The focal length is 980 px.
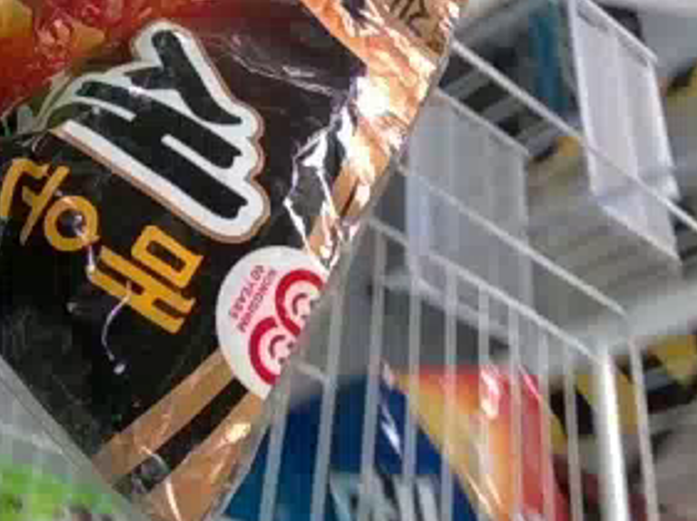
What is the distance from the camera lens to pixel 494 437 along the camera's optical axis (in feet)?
1.668

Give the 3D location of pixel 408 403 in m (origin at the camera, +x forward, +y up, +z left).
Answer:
(0.508, -0.072, -0.030)

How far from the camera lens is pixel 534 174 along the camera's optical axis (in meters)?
2.281

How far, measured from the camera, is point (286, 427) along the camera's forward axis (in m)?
0.538

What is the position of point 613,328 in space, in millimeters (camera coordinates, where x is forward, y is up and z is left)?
(569, -38, -150)

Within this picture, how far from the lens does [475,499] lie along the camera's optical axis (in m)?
0.490

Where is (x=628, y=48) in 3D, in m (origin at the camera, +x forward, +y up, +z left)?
(1.984, 0.434, -0.568)

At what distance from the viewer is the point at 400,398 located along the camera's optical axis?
0.509 metres

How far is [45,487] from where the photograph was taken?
2.754 ft

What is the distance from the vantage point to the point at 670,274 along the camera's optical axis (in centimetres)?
172.4

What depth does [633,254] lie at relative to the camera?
170.3 cm

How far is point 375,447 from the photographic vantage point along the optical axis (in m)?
0.495
